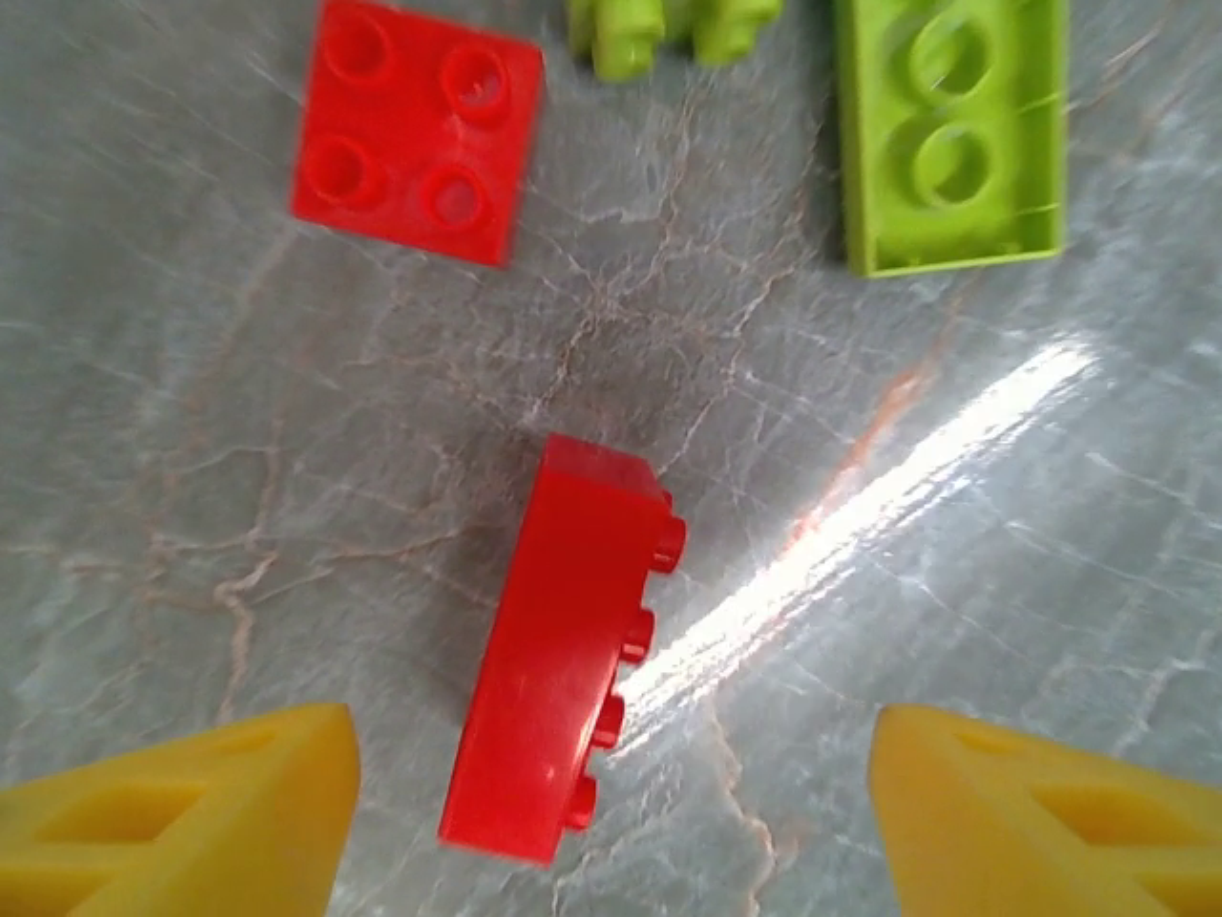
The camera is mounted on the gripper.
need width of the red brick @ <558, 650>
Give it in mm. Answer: 20mm
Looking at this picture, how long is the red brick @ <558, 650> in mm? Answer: 68mm
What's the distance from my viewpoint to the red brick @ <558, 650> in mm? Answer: 113mm
